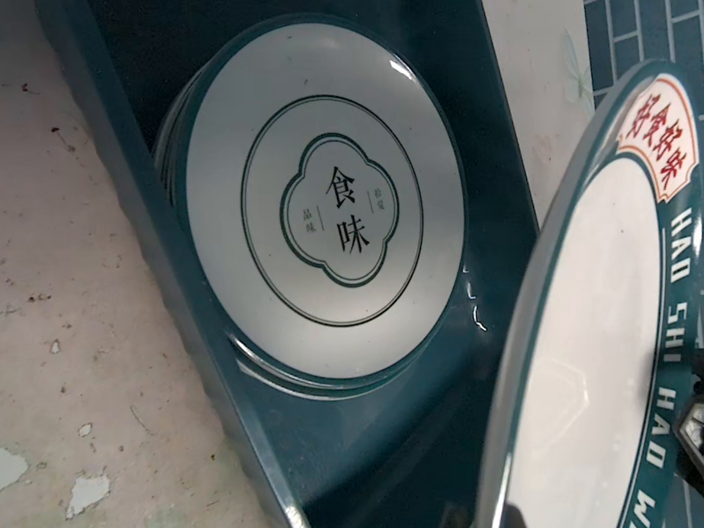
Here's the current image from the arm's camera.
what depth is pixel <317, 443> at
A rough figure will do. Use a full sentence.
The z-distance from the camera to pixel <317, 443> is 33 centimeters.
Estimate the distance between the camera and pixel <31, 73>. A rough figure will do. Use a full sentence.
The range from the camera to pixel <31, 73> is 25 centimeters.
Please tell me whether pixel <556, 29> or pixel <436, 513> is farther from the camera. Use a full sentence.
Comparing pixel <436, 513> and pixel <556, 29>, the more distant object is pixel <556, 29>.
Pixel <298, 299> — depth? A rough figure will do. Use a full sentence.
Along the camera's viewing axis, pixel <298, 299> is 27 centimeters out.
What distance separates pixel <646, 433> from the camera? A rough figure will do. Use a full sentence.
The picture puts pixel <646, 433> at a depth of 18 centimeters.
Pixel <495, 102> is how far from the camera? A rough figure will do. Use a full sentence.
In camera coordinates, pixel <495, 102> has a depth of 34 centimeters.
